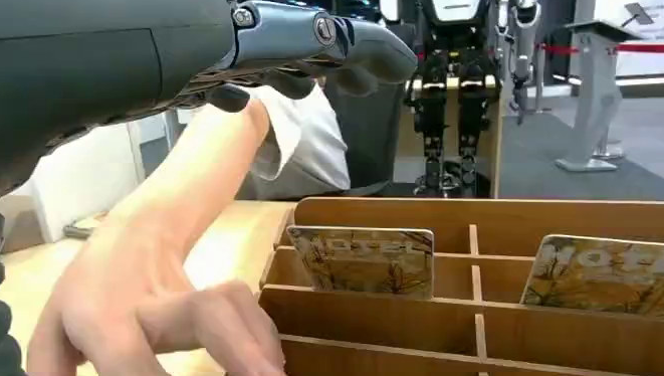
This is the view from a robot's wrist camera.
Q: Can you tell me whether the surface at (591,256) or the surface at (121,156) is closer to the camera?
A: The surface at (591,256).
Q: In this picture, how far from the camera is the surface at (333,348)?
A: 16.2 centimeters.
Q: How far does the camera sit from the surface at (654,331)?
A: 15.4 centimeters.
